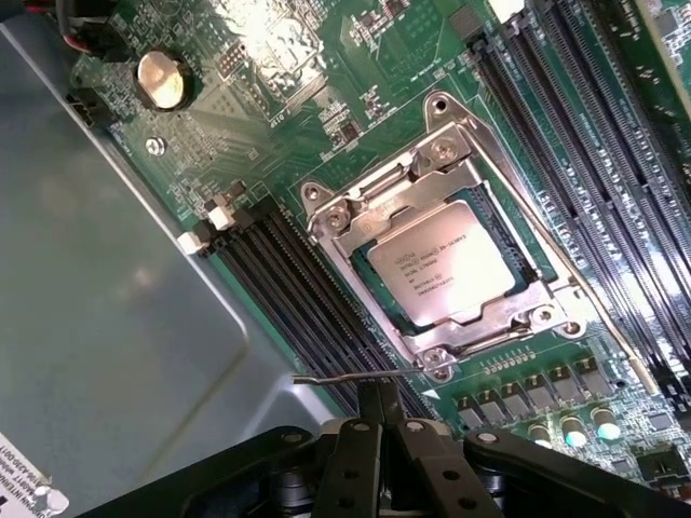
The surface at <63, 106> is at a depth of 17.1 cm.
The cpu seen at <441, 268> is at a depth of 15.4 cm.
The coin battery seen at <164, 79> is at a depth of 15.7 cm.
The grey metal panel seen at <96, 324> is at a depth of 14.4 cm.
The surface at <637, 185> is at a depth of 12.9 cm.
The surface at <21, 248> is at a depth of 13.5 cm.
